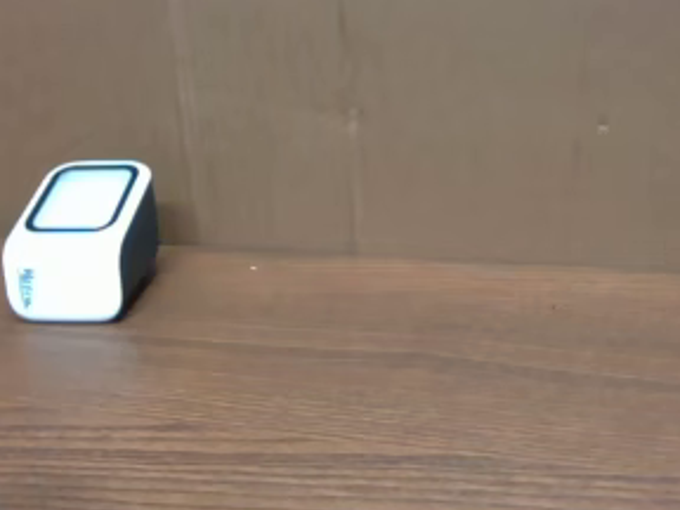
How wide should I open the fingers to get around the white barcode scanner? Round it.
Probably around 11 cm.
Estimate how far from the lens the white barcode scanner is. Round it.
The depth is 55 cm.
